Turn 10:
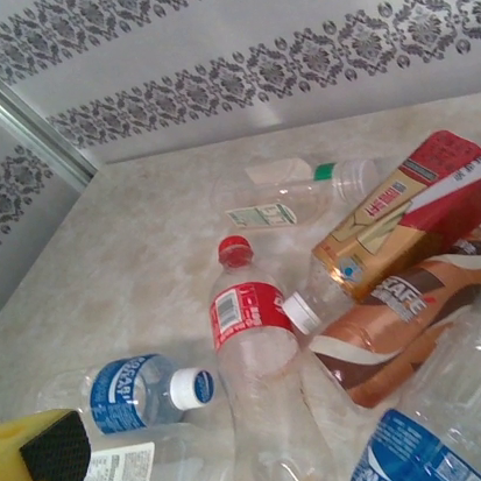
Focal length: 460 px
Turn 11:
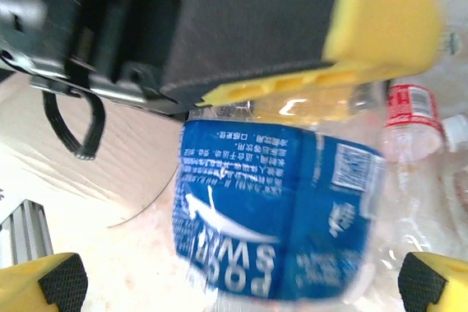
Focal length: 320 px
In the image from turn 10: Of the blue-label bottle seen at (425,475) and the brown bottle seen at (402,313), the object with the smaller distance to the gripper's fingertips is the blue-label bottle.
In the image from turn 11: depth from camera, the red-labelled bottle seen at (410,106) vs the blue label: farther
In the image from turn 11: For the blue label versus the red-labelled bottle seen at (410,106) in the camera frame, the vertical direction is down.
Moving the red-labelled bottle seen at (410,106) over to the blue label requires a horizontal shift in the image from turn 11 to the left.
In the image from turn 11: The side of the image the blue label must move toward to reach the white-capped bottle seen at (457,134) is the right.
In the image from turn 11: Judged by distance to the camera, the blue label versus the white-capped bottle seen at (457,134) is closer.
